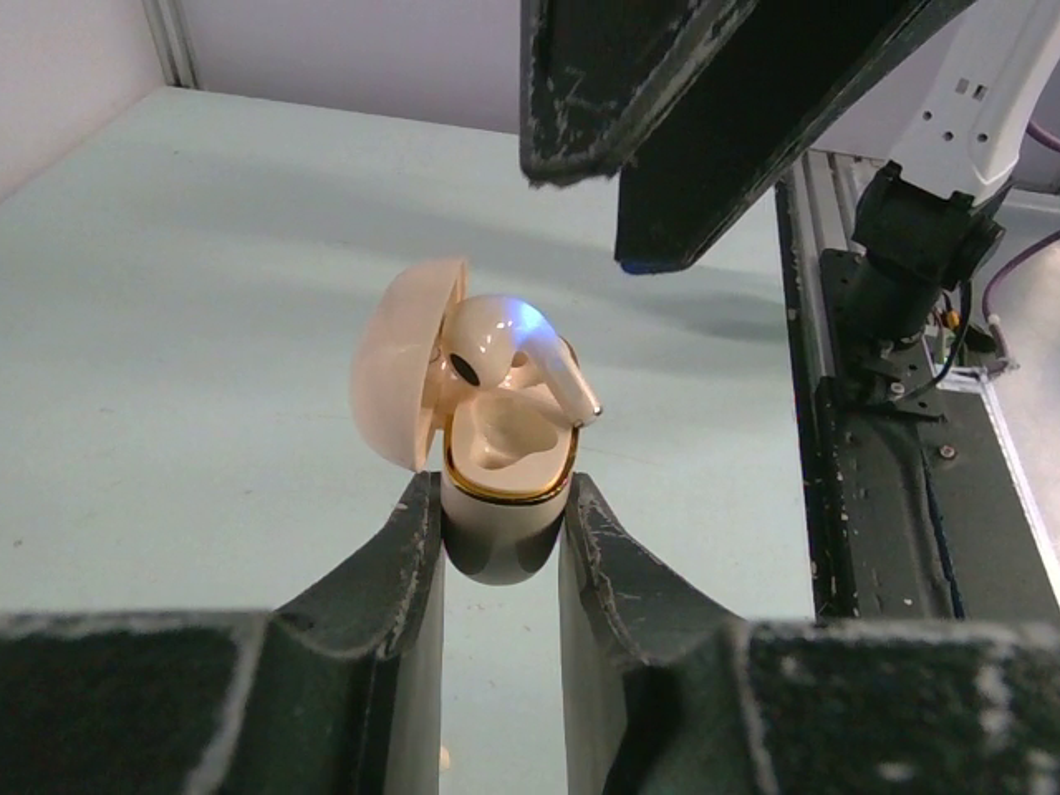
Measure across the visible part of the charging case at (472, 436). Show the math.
Actual size ≈ 5.3 cm
Edge pixels: (380, 300), (550, 551)
Size in the image = √((550 − 380)² + (551 − 300)²) = 303 px
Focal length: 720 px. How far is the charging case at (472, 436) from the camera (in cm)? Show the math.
Depth = focal length × actual size ÷ size in the image = 720 × 5.3 ÷ 303 = 12.6 cm
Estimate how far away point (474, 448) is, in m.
0.12
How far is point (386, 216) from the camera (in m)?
0.66
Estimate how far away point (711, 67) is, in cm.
12.4
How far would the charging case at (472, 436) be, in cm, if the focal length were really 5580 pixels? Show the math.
Depth = focal length × actual size ÷ size in the image = 5580 × 5.3 ÷ 303 = 97.6 cm
